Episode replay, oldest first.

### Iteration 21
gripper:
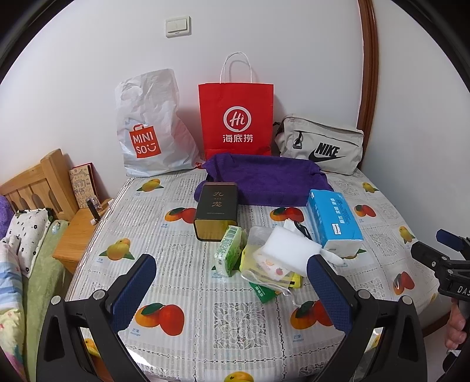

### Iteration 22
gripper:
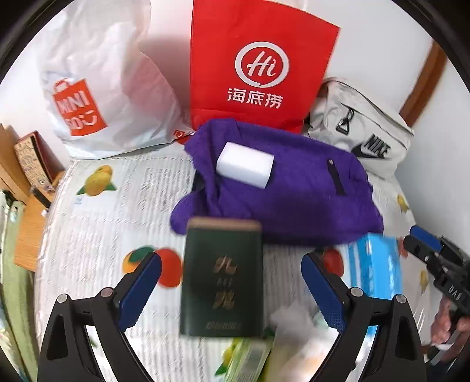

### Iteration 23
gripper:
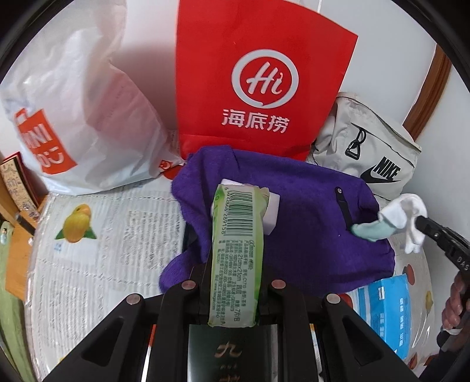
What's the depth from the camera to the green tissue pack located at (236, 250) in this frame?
Estimated at 8 cm.

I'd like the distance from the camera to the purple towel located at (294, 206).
Roughly 28 cm.

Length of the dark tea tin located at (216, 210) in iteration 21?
Probably 13 cm.

